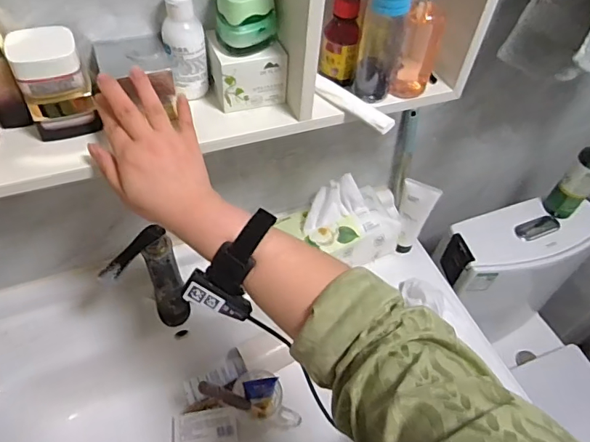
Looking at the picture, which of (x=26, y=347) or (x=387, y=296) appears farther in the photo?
(x=26, y=347)

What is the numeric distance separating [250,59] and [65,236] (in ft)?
1.358

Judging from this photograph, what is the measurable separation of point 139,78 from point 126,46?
7.1cm

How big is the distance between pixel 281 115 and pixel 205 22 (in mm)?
132

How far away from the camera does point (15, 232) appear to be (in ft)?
2.179

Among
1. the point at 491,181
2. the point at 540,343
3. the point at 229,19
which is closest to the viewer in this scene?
the point at 229,19

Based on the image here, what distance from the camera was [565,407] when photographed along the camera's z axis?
1142 millimetres

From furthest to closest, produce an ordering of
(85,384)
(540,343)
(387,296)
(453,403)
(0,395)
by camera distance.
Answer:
(540,343) → (85,384) → (0,395) → (387,296) → (453,403)

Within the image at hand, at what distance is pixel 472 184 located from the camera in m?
1.005

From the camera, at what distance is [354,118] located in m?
0.545

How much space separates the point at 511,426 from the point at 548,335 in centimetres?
117.4

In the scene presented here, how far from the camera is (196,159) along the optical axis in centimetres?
46.4

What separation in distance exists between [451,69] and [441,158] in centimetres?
34.7

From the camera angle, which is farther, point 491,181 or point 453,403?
point 491,181

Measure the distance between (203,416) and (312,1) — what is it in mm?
643

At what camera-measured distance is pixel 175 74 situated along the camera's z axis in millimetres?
509

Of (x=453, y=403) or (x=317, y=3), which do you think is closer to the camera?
(x=453, y=403)

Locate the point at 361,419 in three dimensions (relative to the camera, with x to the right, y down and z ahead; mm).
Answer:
(51, 152, 354)

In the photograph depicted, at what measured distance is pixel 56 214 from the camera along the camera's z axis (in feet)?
2.241

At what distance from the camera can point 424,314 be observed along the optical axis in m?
0.401

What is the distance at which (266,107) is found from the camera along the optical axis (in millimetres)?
536

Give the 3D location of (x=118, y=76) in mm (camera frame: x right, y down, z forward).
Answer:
(-176, -144, 460)

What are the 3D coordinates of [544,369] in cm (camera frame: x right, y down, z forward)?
(63.8, 38.0, 117.5)
